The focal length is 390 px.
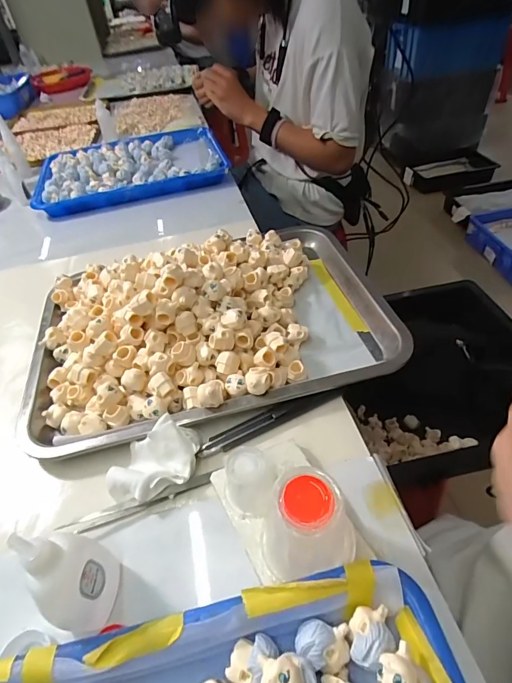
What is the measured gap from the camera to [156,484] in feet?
0.94

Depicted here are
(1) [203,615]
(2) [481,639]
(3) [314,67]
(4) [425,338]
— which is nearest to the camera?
(1) [203,615]

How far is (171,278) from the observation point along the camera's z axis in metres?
0.34

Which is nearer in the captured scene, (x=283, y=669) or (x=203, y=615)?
(x=283, y=669)

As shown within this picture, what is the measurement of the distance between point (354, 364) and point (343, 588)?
19.1 cm

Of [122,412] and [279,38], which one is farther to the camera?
[279,38]

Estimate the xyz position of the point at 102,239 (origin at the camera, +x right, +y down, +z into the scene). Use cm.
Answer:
(-25.1, -16.6, 64.0)

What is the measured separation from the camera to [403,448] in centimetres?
53.6

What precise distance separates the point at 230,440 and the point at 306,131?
0.71 metres

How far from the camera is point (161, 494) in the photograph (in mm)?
288

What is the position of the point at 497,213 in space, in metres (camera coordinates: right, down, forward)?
(1.042, -0.553, 1.697)

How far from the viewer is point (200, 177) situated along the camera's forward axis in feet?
2.11

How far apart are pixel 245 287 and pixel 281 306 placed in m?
0.04

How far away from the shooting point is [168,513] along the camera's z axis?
0.28 meters

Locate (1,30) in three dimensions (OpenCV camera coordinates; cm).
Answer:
(-84.2, -103.3, 130.1)

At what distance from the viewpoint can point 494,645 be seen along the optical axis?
285 millimetres

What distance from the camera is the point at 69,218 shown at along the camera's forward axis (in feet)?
2.09

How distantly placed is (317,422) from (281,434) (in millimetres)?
33

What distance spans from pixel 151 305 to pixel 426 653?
0.29 meters

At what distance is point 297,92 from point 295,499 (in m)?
0.78

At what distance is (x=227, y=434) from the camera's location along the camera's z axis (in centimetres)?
32.3

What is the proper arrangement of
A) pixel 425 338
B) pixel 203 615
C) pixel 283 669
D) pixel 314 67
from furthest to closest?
pixel 314 67, pixel 425 338, pixel 203 615, pixel 283 669

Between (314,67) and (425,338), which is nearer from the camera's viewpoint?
(425,338)
